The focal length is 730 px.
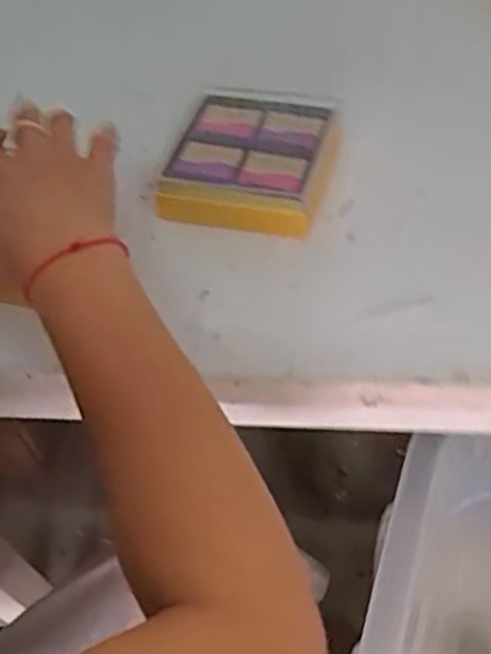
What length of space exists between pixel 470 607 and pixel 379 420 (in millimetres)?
379

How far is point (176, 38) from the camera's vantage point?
97.4cm

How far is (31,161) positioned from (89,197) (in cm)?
5.8

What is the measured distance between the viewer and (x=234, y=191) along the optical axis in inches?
18.23

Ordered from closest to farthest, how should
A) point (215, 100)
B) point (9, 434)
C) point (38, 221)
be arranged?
point (38, 221)
point (215, 100)
point (9, 434)

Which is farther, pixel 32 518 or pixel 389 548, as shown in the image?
pixel 32 518

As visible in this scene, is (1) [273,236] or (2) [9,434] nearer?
(1) [273,236]

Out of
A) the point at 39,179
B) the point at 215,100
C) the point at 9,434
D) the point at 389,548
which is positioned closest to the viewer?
the point at 39,179

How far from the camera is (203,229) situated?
492mm

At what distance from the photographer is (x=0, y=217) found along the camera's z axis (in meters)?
0.396

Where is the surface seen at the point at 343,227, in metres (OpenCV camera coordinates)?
(0.063, -0.063, 0.474)

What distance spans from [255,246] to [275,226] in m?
0.022

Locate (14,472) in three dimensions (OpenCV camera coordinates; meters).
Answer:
(-0.382, 0.241, 1.218)

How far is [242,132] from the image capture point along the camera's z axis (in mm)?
504

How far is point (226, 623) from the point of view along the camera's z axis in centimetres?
26.0

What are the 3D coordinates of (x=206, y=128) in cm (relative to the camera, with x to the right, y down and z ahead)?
(-2.7, -13.6, 51.3)

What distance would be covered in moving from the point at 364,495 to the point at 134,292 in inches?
30.43

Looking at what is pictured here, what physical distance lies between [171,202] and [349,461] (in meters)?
0.659

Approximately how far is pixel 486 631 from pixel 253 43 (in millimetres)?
737

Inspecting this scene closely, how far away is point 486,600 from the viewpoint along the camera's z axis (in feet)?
2.321

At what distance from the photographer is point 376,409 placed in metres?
0.413

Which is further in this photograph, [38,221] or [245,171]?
[245,171]

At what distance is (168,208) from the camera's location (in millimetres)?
491
